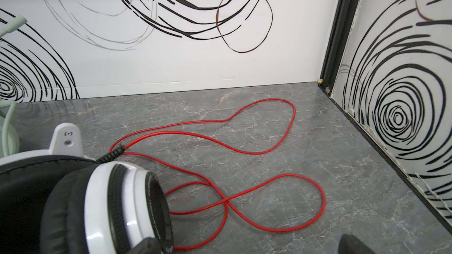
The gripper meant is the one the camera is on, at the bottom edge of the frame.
Using the gripper's own axes, the move from the fingertips to the white-and-black headphones located at (73, 209) is 101mm to the left, 3mm up and 20mm forward.
